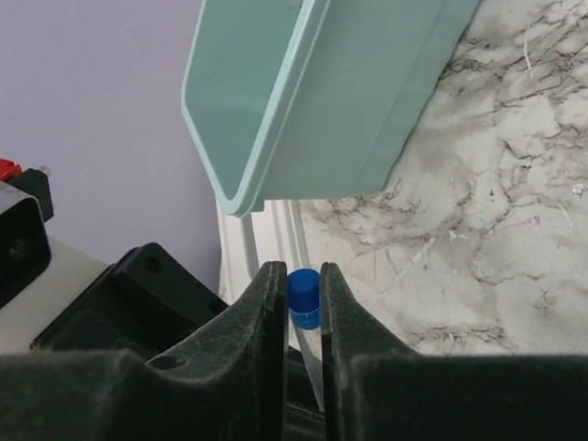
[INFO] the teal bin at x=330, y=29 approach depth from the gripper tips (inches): 7.2
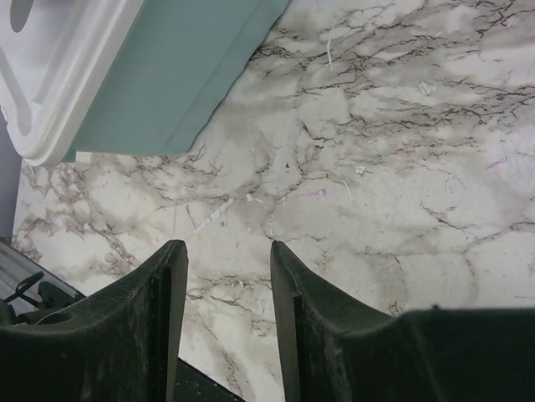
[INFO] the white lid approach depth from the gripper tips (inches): 5.5
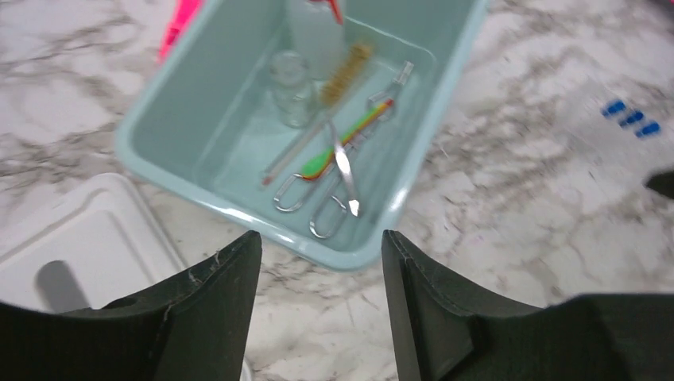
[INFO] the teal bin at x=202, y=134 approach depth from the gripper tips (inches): 7.1
